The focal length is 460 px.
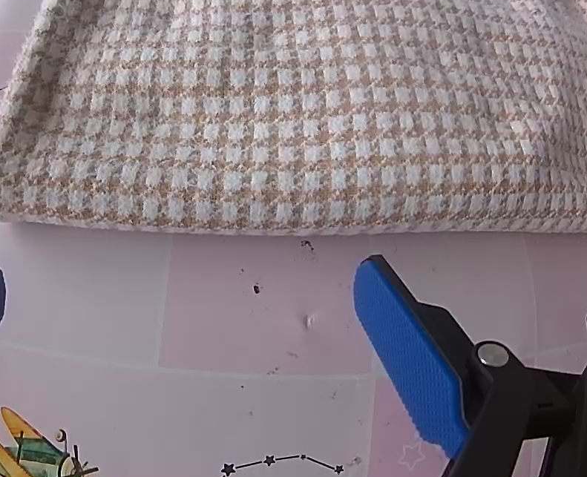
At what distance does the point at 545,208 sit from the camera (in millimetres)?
222

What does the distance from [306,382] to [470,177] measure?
0.12 m

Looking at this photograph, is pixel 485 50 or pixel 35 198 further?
pixel 485 50

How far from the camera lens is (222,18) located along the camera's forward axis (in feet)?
0.72

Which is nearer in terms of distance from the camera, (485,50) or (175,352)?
(175,352)

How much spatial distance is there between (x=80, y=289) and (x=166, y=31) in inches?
5.57

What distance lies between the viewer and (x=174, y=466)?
0.588 ft

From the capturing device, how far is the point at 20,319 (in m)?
0.18

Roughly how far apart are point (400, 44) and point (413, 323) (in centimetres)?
17.8

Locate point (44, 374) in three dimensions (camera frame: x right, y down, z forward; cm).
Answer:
(-10.7, 6.7, 17.9)

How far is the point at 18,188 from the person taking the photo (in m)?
0.17

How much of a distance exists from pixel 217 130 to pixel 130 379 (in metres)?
0.12

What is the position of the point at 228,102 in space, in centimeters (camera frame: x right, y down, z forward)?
(-3.0, -6.5, 20.8)

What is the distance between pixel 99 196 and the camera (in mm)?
183

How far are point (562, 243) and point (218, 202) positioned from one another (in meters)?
0.21

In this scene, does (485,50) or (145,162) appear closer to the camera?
(145,162)

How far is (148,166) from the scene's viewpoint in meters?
0.19

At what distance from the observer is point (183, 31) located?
8.47 inches

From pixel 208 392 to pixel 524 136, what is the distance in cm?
19.9

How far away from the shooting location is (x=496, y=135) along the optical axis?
21.7 cm

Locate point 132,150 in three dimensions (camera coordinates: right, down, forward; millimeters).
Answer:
(-72, -39, 194)
